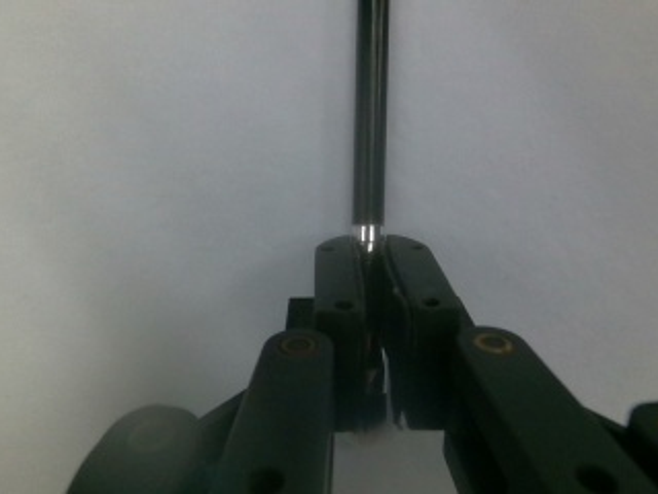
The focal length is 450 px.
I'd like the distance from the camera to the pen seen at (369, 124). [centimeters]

About 10.5 cm

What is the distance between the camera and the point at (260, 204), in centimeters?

About 10.9 cm

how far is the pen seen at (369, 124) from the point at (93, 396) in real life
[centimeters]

About 9.8 cm

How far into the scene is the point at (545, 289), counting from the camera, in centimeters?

About 10.9 cm

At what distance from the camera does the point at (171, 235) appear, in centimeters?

About 11.1 cm

